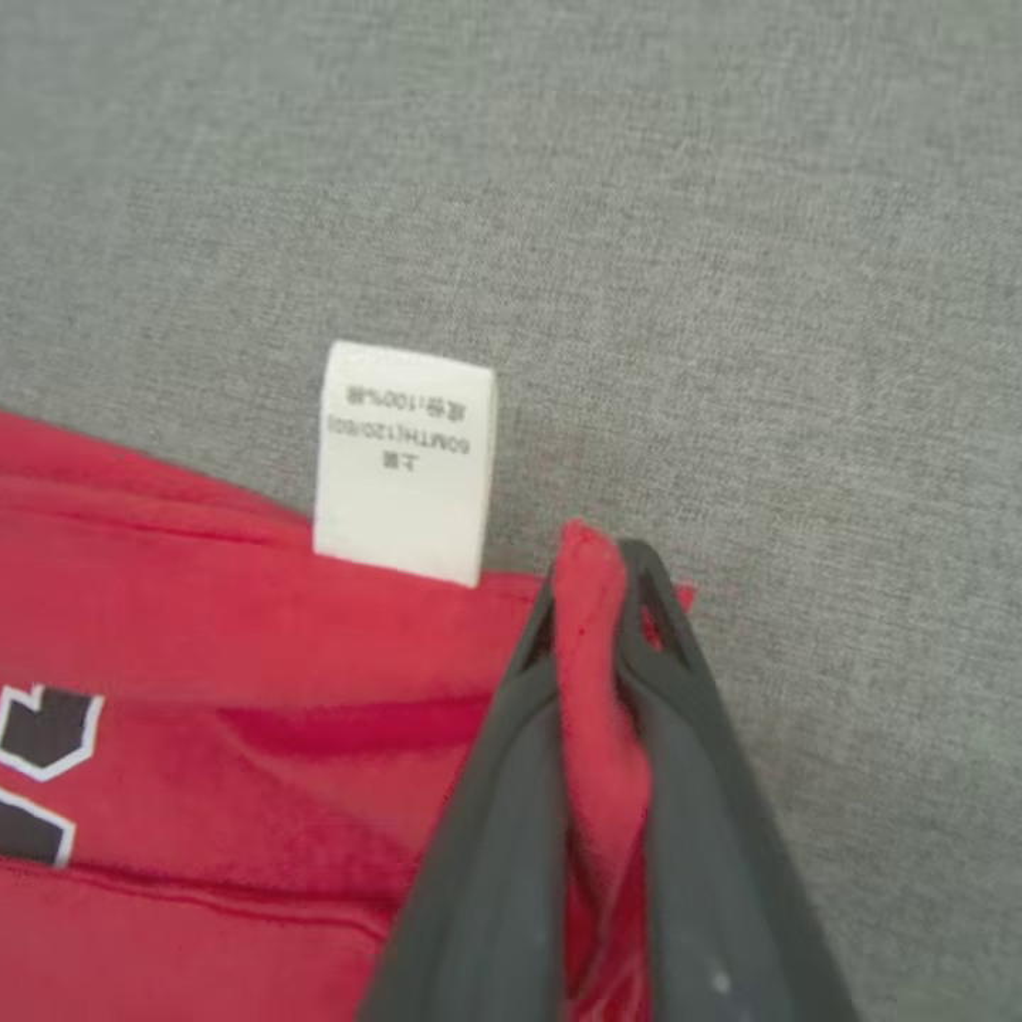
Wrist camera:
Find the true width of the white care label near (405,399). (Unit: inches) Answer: 1.0
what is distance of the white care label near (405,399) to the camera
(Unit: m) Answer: 0.098
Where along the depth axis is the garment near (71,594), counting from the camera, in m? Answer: 0.146
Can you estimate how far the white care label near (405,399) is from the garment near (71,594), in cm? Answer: 10.2
